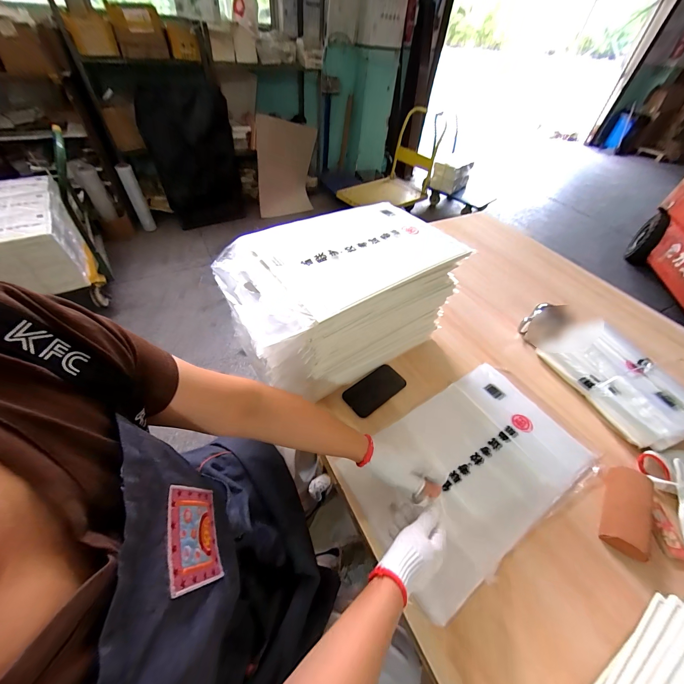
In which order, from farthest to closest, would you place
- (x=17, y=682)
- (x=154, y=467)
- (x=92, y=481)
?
(x=154, y=467) → (x=92, y=481) → (x=17, y=682)

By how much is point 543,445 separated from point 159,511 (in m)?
0.70

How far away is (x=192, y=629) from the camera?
225 mm

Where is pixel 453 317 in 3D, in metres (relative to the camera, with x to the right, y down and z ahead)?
(0.338, -0.075, 0.876)

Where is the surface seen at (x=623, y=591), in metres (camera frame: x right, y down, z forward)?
(0.457, 0.405, 0.470)

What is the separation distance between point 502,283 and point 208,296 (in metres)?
1.85

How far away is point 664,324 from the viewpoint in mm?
887

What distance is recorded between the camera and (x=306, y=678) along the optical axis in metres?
0.29

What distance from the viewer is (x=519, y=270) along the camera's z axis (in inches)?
41.03

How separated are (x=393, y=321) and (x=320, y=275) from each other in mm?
205

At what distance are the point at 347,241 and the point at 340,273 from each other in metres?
0.09

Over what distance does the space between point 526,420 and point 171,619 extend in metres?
0.71

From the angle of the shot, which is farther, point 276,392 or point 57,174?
point 57,174

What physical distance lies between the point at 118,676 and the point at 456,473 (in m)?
0.55

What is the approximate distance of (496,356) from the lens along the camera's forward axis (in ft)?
2.60

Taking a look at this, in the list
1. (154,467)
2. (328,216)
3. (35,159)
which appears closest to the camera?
(154,467)

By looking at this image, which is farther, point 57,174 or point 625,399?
point 57,174

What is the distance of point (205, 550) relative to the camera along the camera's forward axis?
0.28 m

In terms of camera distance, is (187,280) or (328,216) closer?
(328,216)

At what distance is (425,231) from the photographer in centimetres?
63.6

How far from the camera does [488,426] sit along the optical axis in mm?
646

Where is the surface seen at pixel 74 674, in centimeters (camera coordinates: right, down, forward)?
(-14.0, 17.3, 15.1)

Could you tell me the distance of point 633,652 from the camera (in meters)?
0.41
